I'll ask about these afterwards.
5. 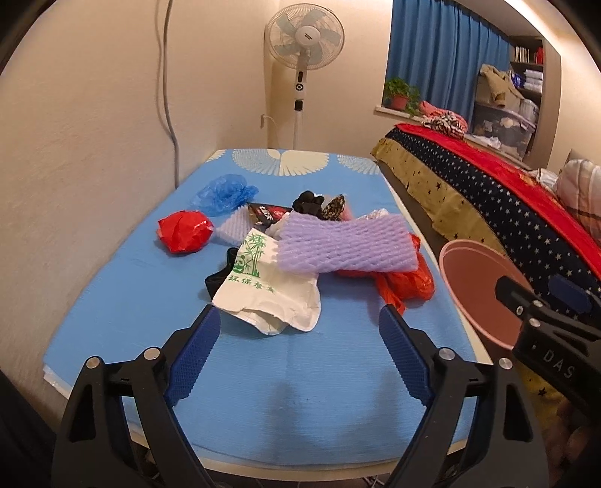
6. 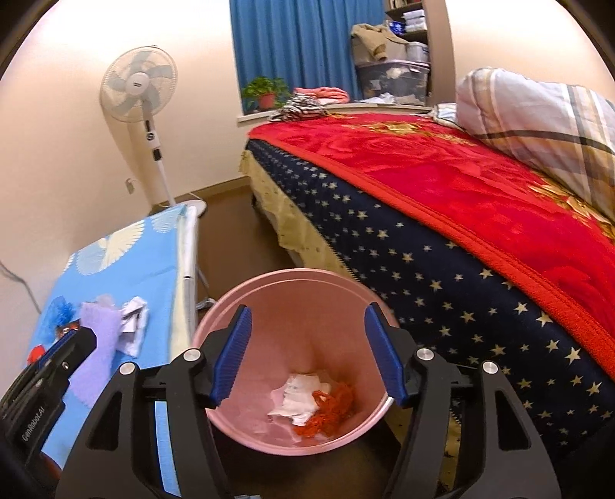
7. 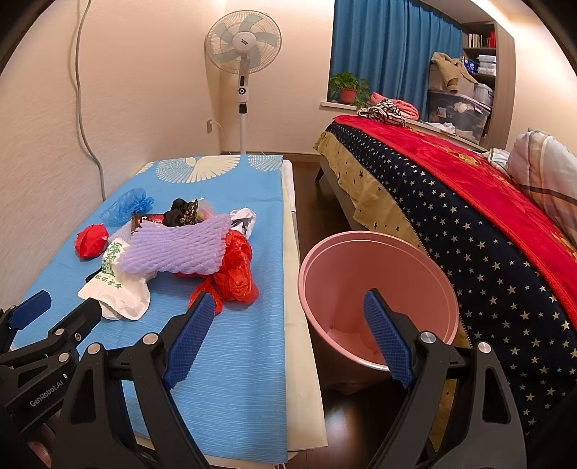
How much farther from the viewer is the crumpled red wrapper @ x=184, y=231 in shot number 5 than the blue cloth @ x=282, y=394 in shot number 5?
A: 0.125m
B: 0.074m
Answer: A
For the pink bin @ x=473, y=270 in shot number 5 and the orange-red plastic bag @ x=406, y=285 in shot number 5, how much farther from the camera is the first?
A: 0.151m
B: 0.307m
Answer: A
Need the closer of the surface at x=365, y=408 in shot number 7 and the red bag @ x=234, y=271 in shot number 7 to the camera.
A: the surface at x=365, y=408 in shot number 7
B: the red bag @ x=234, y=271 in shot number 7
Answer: B
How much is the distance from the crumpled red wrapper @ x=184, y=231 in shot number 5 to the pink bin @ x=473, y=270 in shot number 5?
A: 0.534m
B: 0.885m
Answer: A
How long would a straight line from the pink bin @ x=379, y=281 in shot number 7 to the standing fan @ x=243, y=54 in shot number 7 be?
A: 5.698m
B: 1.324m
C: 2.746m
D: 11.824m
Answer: B
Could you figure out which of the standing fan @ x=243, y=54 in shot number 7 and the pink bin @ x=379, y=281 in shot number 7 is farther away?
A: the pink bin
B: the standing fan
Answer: B
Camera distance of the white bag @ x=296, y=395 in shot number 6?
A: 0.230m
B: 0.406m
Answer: B
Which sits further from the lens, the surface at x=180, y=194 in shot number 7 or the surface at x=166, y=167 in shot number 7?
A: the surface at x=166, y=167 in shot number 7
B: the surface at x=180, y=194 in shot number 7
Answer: A
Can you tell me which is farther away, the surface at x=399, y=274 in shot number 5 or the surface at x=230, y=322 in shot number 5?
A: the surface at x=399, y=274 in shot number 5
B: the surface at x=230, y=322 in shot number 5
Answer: A
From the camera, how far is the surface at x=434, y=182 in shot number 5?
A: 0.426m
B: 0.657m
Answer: B
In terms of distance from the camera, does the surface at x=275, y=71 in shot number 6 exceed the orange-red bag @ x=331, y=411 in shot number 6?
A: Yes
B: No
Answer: A
